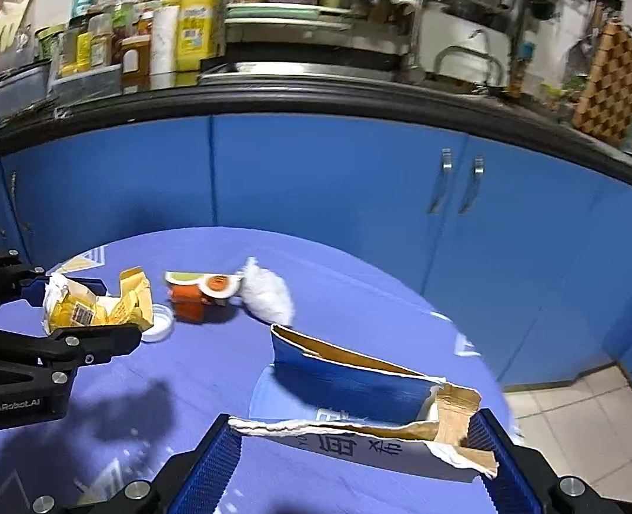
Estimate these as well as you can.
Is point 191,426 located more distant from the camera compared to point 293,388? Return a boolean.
true

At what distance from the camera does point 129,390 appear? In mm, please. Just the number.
250

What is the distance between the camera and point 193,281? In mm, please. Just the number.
321

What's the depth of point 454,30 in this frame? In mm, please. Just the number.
788

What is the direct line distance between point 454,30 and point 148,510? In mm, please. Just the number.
1072

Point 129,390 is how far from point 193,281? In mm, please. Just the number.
115

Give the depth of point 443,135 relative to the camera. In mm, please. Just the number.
496

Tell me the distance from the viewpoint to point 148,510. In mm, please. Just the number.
57

